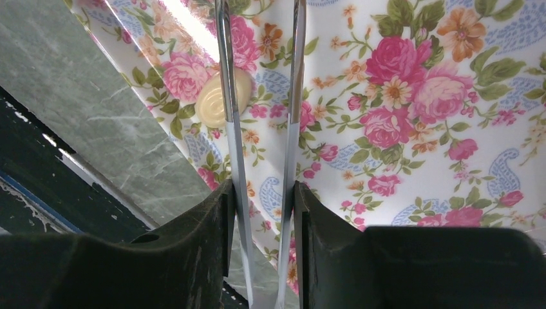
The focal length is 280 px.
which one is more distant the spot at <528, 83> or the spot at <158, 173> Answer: the spot at <158, 173>
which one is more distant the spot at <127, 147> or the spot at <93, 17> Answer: the spot at <127, 147>
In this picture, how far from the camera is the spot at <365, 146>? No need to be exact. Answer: approximately 0.17 metres
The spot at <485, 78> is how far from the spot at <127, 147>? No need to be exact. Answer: approximately 0.22 metres
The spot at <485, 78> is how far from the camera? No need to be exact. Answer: approximately 0.15 metres
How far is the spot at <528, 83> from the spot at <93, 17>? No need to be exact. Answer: approximately 0.23 metres
